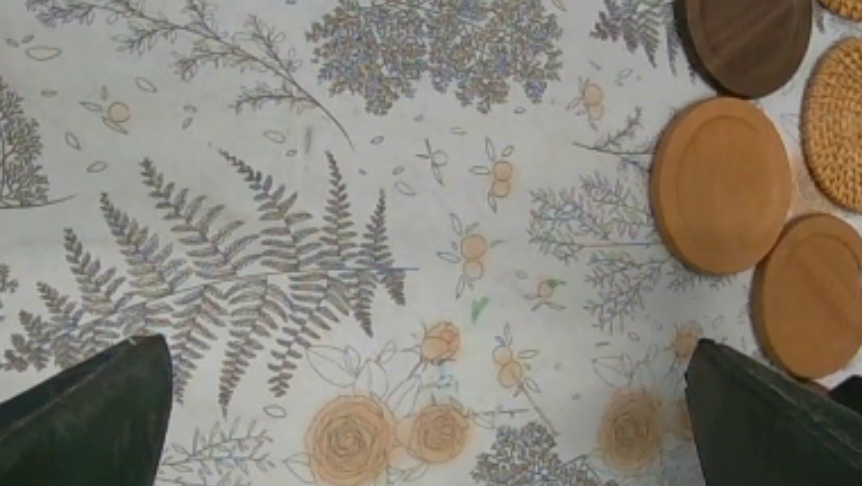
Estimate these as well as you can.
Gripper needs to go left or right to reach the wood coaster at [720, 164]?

right

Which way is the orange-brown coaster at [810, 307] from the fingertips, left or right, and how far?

right by 20.2 cm

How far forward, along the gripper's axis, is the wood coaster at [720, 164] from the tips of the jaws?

about 23.9 cm

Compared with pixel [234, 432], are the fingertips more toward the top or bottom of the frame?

top

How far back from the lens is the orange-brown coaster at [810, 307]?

about 48.1 cm

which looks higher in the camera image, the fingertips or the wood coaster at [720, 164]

the wood coaster at [720, 164]

